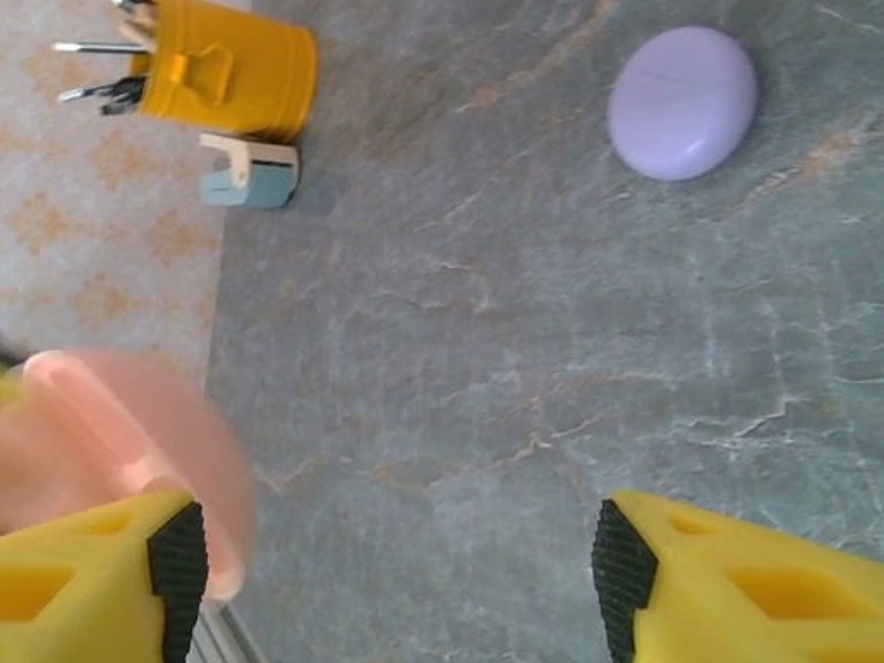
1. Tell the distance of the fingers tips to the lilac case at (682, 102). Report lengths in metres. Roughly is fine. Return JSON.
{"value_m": 0.17}
